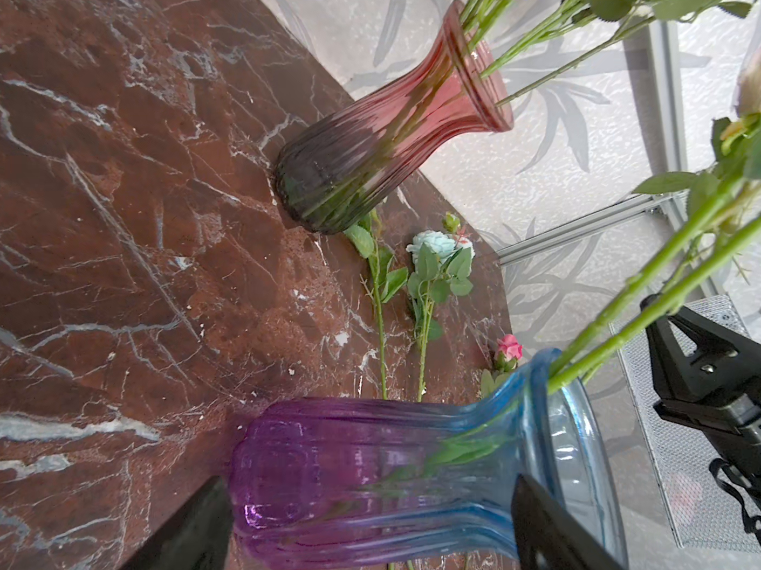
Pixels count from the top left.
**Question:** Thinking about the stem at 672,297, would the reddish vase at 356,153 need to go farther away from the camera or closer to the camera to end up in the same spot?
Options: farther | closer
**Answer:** closer

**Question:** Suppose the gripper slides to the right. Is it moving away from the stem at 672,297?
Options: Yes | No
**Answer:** No

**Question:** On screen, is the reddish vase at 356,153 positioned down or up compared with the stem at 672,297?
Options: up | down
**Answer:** up

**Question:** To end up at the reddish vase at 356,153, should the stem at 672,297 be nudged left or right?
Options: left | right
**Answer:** left

